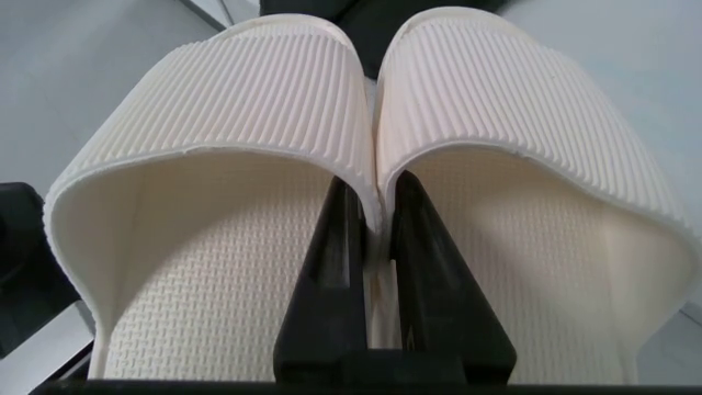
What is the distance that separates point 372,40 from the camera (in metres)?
0.273

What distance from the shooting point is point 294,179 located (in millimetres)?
138

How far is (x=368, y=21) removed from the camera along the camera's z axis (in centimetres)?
27.7

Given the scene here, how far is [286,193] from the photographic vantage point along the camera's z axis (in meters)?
0.137

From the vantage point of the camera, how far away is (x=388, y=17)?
0.901ft
